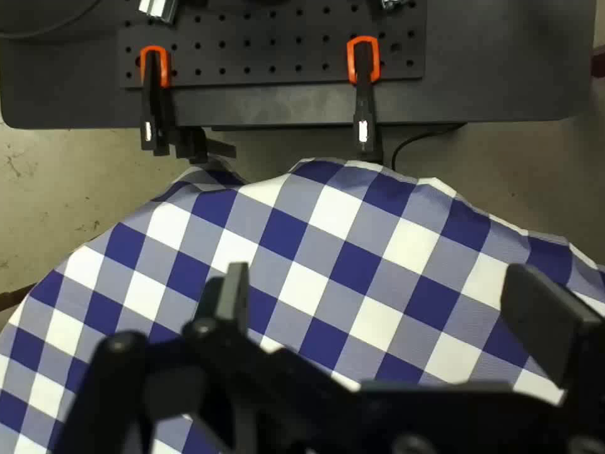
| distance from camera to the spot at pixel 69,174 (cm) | 132.5 |
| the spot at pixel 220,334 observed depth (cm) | 11.2 |
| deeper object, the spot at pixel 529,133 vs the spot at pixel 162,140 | spot at pixel 529,133 |
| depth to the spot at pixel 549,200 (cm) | 112.6 |
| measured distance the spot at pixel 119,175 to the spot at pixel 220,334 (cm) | 130.0 |
